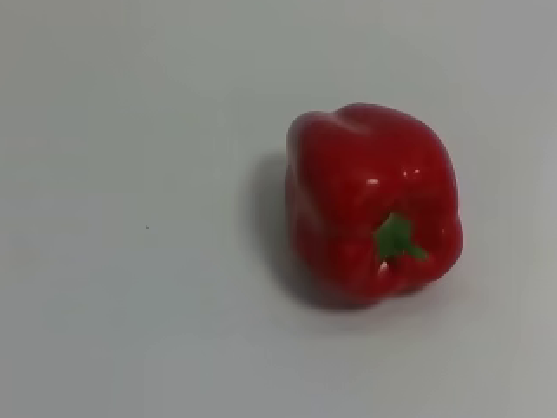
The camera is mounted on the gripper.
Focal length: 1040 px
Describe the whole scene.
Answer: A single shiny red bell pepper lies on a plain, pale grey surface, with its green stem in view. It casts a soft shadow, and the rest of the surface is empty apart from a tiny dark speck.
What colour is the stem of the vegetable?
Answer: The stem is green.
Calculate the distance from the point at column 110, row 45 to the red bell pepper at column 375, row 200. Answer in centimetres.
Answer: 21.9 centimeters
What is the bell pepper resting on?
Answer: A plain, light-coloured surface
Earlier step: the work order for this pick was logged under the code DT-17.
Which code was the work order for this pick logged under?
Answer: DT-17
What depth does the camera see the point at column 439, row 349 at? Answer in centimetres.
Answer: 44.7 centimeters
